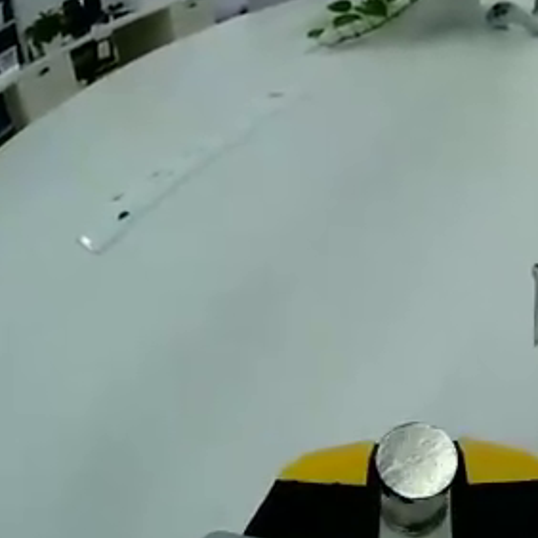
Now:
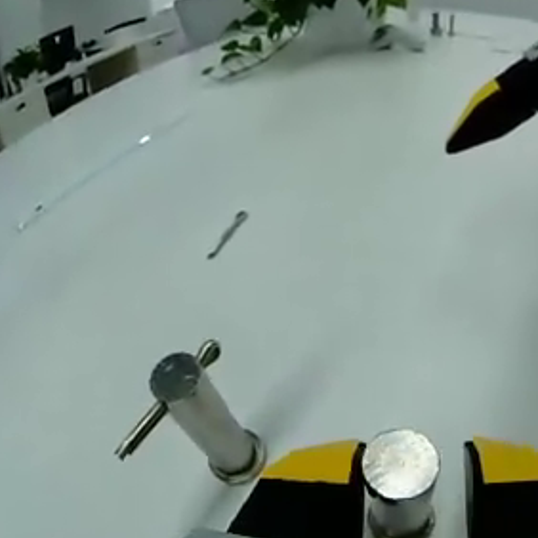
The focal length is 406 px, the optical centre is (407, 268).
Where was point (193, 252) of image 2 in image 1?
[495, 332]
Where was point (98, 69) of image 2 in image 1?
[126, 32]
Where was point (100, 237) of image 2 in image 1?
[282, 287]
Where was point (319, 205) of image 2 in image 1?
out of view
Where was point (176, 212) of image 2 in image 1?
[413, 252]
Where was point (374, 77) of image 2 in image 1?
[525, 66]
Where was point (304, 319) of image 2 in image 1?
out of view
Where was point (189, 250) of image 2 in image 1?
[485, 328]
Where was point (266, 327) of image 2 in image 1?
out of view
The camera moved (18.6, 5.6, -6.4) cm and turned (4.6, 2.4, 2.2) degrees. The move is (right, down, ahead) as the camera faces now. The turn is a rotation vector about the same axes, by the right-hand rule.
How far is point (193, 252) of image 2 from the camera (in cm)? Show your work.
Match in image 1: (495, 332)
Lens distortion: too large to triangulate
Depth by eye: about 25.6 cm
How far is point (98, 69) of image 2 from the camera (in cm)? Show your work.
Match in image 1: (126, 32)
Lens distortion: too large to triangulate
Depth by eye: about 235.7 cm
